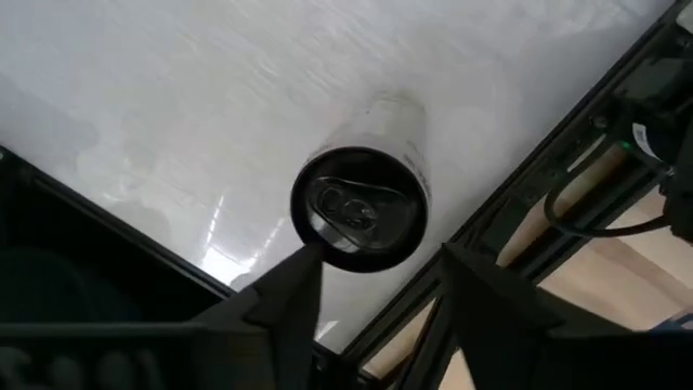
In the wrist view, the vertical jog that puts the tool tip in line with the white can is 0.007m up.
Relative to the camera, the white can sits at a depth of 0.147m.
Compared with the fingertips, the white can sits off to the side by 0.006m left.
